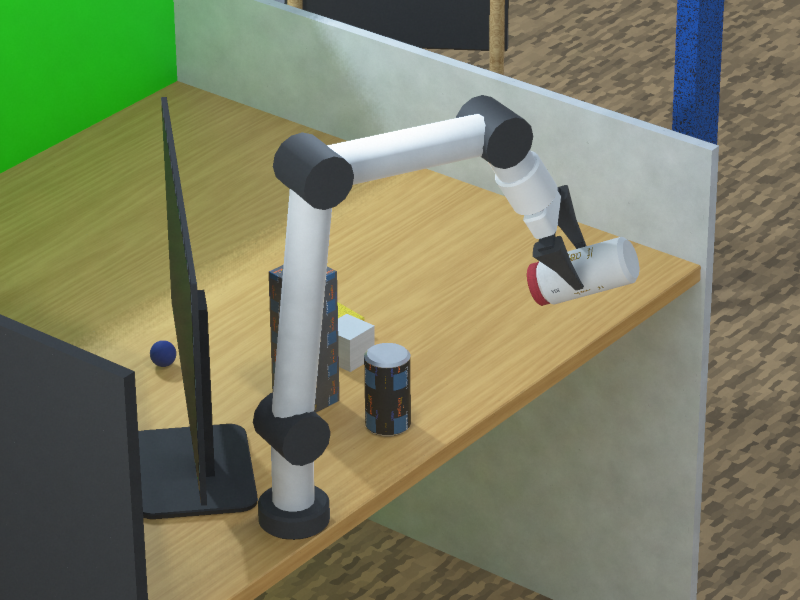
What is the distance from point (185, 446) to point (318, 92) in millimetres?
1029

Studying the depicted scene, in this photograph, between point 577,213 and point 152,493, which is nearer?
point 152,493

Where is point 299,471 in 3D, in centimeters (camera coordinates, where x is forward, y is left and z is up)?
(417.2, 13.6, -23.2)

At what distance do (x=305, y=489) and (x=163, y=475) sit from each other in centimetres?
24.5

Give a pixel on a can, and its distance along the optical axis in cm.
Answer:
(387, 389), 438.6 cm

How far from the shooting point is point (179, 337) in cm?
432.4

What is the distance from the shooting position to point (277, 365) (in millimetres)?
4113

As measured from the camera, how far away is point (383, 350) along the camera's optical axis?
4.401 m

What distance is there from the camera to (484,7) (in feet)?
18.887

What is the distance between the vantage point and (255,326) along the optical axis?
4704 mm

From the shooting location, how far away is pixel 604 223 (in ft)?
16.244

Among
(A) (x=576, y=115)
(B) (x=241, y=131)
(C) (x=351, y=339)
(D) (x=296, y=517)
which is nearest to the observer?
(D) (x=296, y=517)

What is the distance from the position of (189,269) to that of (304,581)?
160.7 cm

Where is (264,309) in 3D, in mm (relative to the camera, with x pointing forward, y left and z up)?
(4749, 208, -15)

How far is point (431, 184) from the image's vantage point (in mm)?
5102

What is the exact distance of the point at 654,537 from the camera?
5.165 meters

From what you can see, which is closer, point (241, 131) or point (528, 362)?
point (528, 362)

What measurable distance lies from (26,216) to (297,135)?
3.663 feet

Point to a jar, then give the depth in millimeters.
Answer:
(590, 270), 4294 millimeters
